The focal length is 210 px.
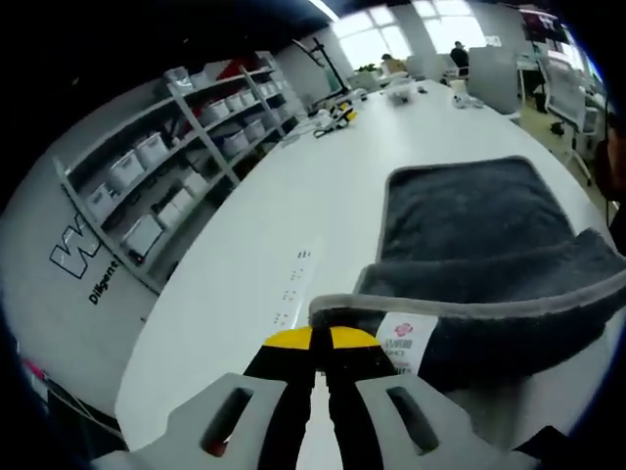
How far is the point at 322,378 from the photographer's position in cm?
19.5

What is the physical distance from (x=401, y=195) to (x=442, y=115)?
50.1 cm

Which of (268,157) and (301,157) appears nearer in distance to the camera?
(301,157)

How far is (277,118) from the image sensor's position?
3.214m

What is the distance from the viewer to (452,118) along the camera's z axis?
490 millimetres

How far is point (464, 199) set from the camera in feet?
0.865

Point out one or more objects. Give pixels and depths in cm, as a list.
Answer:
- white table [293, 215]: 48.4 cm
- white care label [406, 341]: 8.7 cm
- dark grey towel [469, 245]: 21.1 cm

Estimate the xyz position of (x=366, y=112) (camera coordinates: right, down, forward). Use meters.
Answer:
(0.264, -0.649, 0.941)

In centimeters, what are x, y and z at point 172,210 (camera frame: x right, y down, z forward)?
(-149.7, -25.5, 177.3)

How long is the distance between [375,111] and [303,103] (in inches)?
189.66

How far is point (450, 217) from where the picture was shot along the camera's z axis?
25.7cm

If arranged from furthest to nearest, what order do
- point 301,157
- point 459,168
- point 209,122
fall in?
point 209,122 > point 301,157 > point 459,168

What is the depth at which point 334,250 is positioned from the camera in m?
0.341

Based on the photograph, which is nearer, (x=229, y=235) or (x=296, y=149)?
(x=229, y=235)

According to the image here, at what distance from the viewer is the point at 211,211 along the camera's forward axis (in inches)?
99.38

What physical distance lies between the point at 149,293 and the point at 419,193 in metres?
2.477

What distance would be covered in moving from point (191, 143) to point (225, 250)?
8.553ft

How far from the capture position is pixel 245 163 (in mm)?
2847
